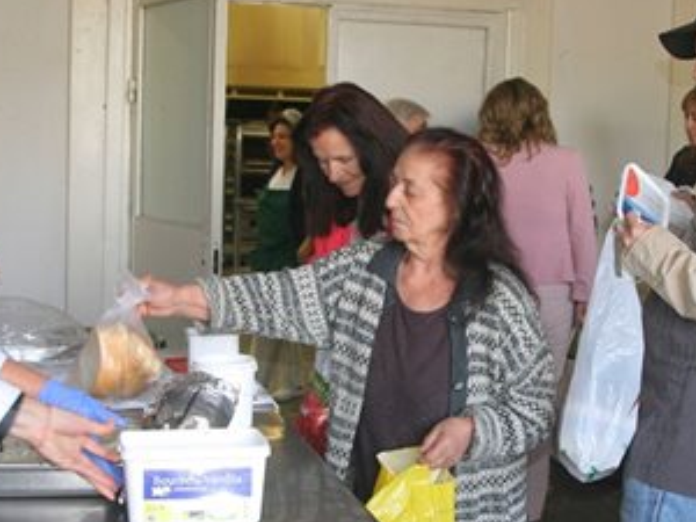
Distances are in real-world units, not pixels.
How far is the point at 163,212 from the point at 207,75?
2.18ft

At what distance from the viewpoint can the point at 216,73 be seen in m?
4.33

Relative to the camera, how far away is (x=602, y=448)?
7.36ft

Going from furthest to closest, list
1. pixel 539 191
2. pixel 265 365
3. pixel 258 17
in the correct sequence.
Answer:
pixel 258 17 → pixel 539 191 → pixel 265 365

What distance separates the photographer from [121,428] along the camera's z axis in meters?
1.74

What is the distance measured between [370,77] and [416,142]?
3011 mm

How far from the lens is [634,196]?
2229 mm

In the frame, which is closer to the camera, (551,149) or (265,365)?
(265,365)

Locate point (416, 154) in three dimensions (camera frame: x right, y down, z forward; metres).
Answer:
(0.12, -0.18, 2.27)

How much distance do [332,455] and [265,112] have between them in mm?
5147

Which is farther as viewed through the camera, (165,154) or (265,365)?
(165,154)

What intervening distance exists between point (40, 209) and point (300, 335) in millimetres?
2830

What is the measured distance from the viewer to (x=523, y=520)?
2211 mm

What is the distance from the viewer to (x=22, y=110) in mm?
4906

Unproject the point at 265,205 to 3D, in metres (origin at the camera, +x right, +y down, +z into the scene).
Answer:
(-0.28, -0.19, 4.47)

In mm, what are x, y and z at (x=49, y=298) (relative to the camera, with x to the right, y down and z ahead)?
(-1138, 142, 5026)

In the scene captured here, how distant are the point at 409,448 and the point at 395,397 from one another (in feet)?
0.43

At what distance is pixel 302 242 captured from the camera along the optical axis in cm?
341

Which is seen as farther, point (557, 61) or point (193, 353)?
point (557, 61)

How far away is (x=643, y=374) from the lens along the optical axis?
89.4 inches

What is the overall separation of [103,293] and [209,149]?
3.15 ft

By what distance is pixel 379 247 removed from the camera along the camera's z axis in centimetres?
233

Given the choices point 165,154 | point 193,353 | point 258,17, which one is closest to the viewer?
point 193,353
